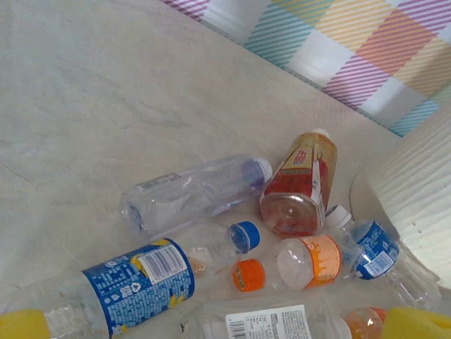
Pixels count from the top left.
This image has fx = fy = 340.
Q: Suppose the blue-label bottle at (136, 280) stays put and the orange-banded bottle at (311, 261) gets nudged away from it. Seen from the camera, does the orange-banded bottle at (311, 261) slide left or right?
A: Right.
Q: Told to pick the object farther left in the photo, which should the robot choose: the red-label bottle at (302, 177) or the blue-label bottle at (136, 280)?
A: The blue-label bottle.
Q: Which of the blue-label bottle at (136, 280) or the red-label bottle at (302, 177) could the wrist camera touch with a longer straight move?
A: The red-label bottle.
Q: Viewed upside down, would the small blue-wrapped bottle at (374, 251) look lower in the photo than the red-label bottle at (302, 177)?
A: No.
Q: If the orange-banded bottle at (311, 261) slid straight away from the gripper, which way would it move across this image, right or left?
A: Right.
Q: If we cropped this photo down to only its right half, would the red-label bottle at (302, 177) still be in it?
A: Yes.
